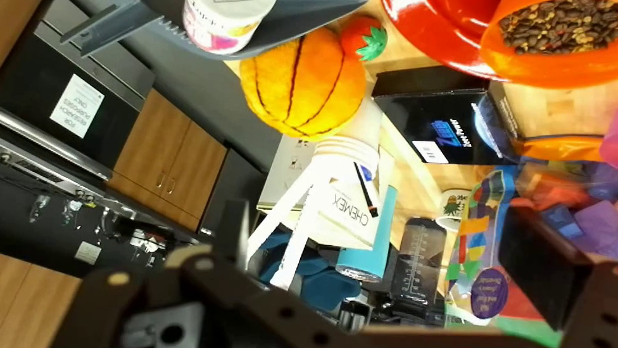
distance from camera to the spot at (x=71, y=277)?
approximately 8.1 feet
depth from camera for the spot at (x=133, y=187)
approximately 8.1 feet
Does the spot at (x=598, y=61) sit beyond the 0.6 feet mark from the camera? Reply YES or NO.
YES
